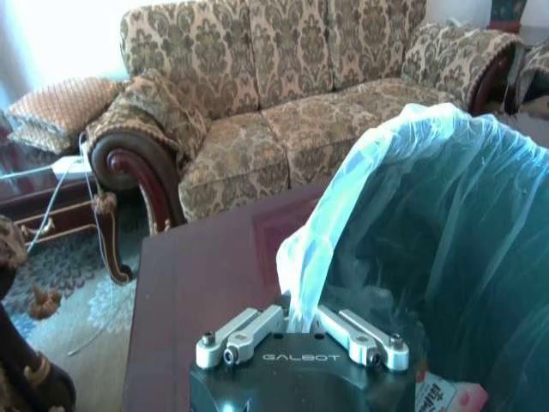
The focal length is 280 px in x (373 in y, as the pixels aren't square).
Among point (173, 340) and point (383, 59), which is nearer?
point (173, 340)

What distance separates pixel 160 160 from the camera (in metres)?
1.241

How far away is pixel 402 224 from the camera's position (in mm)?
276

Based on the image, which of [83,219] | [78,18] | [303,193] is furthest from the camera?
[78,18]

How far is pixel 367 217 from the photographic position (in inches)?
10.11

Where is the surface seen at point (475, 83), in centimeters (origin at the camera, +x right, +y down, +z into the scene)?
(109.6, -51.7, 153.4)

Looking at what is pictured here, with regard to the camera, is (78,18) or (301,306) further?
(78,18)

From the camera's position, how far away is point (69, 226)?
131.4 cm

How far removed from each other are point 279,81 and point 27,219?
4.673 feet

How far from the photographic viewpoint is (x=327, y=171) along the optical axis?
55.87 inches

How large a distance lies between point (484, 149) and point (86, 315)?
1696 mm

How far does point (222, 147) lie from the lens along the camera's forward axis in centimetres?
141.5

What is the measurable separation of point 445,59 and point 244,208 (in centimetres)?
152.5

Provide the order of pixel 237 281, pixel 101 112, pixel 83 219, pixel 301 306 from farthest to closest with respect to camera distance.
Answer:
1. pixel 101 112
2. pixel 83 219
3. pixel 237 281
4. pixel 301 306

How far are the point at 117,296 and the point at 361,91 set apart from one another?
5.610ft

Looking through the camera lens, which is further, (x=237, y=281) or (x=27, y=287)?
(x=27, y=287)

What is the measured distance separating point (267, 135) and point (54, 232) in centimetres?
108.8

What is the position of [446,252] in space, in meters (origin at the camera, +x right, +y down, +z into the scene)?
(0.171, 0.034, 0.281)

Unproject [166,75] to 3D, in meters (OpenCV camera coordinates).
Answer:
(-0.650, -0.580, 1.615)

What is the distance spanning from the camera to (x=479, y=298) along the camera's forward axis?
0.893 ft

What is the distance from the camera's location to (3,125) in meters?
1.620

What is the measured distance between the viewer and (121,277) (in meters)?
1.475

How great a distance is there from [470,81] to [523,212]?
1.660 m
